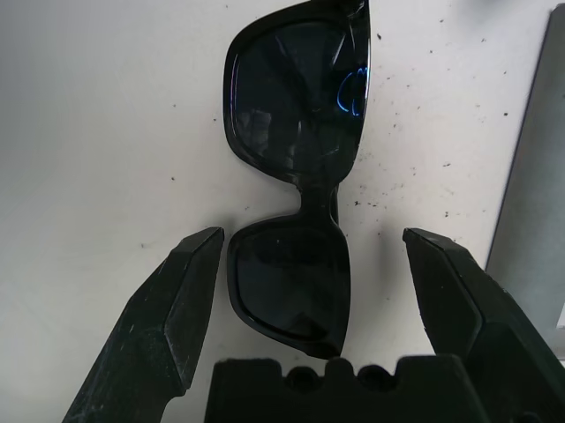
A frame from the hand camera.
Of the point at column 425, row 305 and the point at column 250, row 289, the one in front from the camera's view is the point at column 425, row 305.
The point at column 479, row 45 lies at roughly 13.7 cm from the camera.
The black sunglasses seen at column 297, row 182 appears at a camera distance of 13.3 cm.
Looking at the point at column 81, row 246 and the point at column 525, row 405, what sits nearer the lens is the point at column 525, row 405.
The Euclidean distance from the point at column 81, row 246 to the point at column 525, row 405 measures 15.1 cm.
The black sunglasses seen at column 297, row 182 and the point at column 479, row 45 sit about 9.1 cm from each other.
